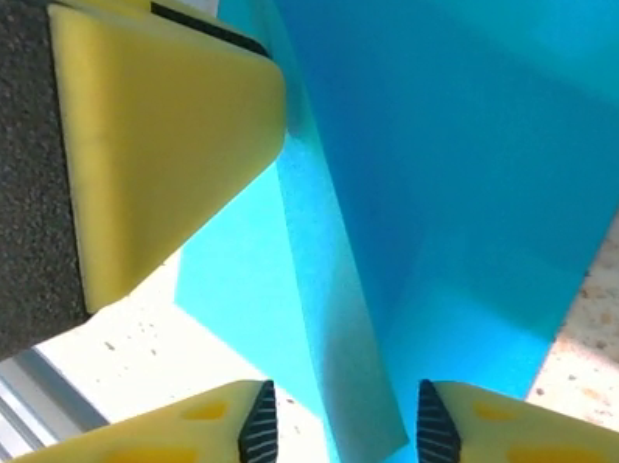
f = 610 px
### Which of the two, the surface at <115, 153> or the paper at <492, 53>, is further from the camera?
The paper at <492, 53>.

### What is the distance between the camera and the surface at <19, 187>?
It's about 6.4 centimeters away.

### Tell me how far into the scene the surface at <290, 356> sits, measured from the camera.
Looks like 15.4 centimeters.

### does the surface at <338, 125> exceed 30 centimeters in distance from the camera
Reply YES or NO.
NO

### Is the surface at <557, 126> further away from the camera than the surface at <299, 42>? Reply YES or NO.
NO

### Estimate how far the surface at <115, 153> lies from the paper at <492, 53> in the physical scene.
About 6.7 centimeters apart.

